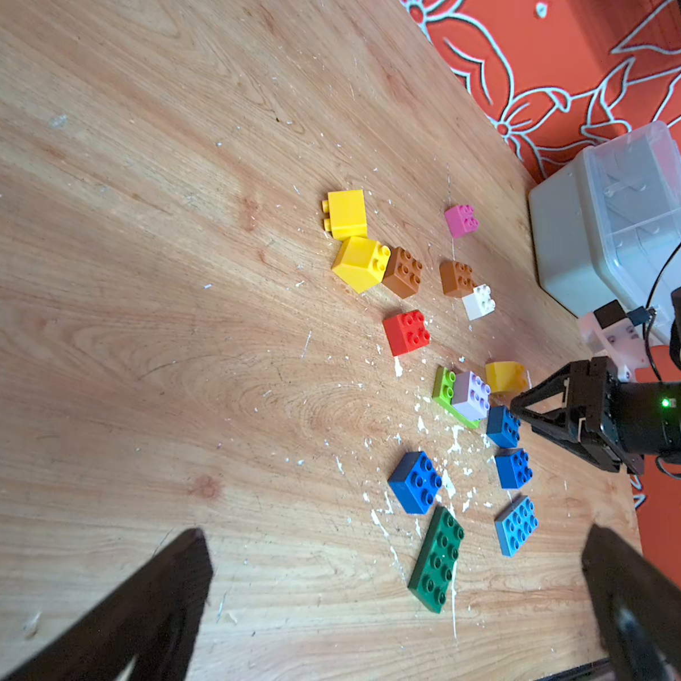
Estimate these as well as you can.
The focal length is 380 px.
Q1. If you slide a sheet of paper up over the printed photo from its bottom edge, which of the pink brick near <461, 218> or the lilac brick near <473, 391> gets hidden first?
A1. the lilac brick

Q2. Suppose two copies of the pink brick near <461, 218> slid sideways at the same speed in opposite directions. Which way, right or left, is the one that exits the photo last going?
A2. left

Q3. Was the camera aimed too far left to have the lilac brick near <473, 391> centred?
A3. yes

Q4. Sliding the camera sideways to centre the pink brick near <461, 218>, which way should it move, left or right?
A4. right

